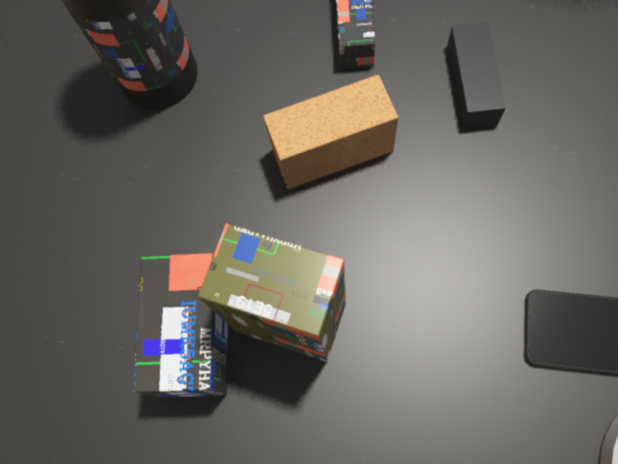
Point x=201, y=330 is less than 400 mm from camera, true? Answer: No.
distance from camera to the box at x=276, y=291, in millimeters? Answer: 453
how far away is point x=570, y=251 from the camera in this shot
(Unit: millimeters) Answer: 616
What's the depth of point x=158, y=40 in this frame, in millimeters? Answer: 596
how far away is point x=188, y=305 from the camera in this shot
(Unit: millimeters) Answer: 548
